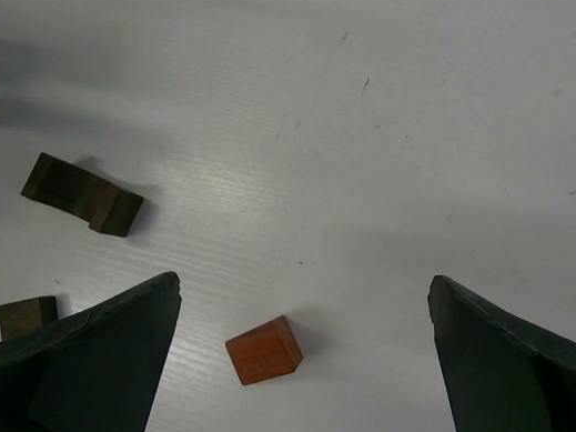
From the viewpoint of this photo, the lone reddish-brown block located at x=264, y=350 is 9.6 in away.
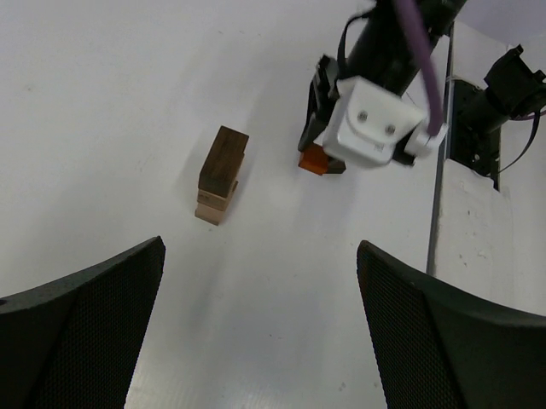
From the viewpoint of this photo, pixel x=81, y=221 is 14.0 in away.
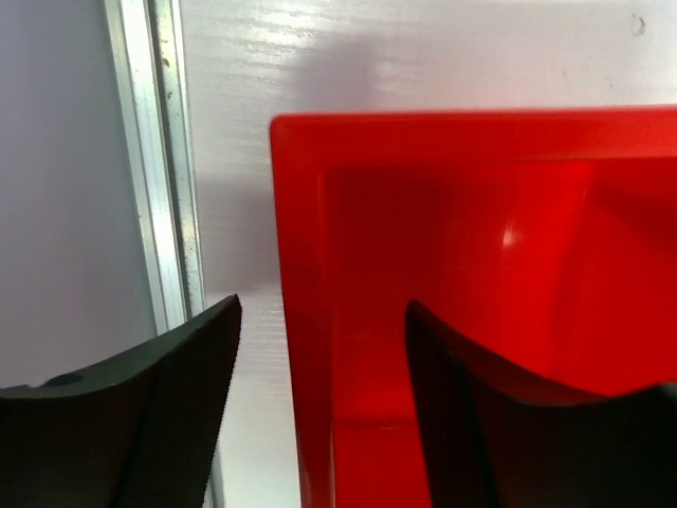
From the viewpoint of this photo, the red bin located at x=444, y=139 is 3.4 in away.
